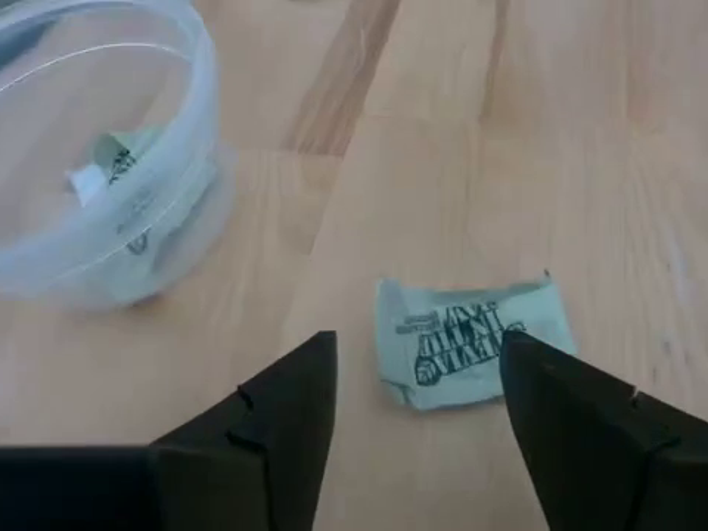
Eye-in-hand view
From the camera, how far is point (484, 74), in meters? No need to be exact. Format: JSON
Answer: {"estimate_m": 0.18}
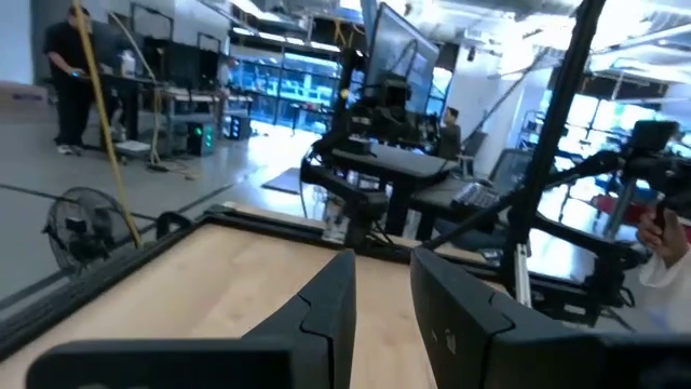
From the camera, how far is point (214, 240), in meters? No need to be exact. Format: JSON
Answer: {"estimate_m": 0.76}
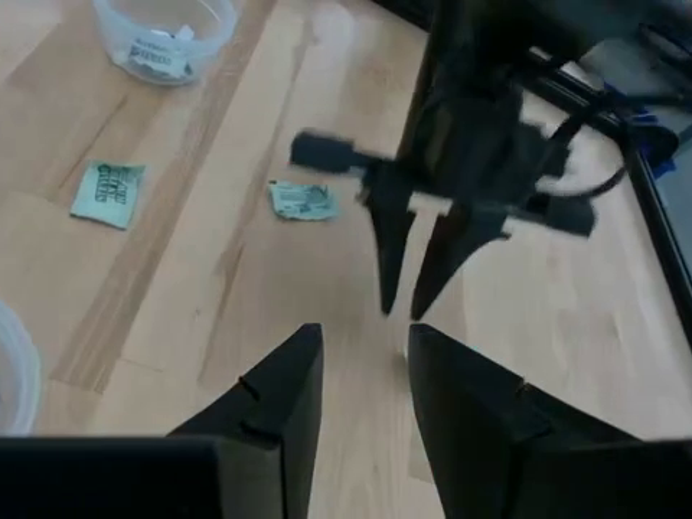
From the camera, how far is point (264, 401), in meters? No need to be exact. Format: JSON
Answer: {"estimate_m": 0.07}
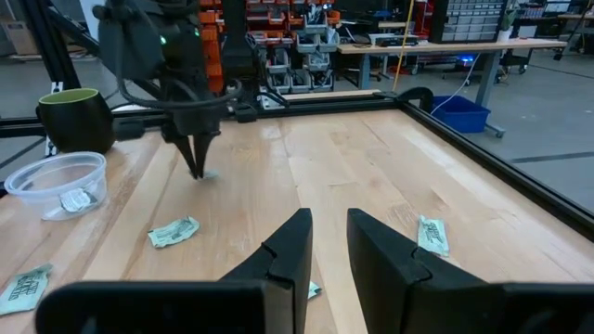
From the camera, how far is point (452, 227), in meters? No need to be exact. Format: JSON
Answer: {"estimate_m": 0.35}
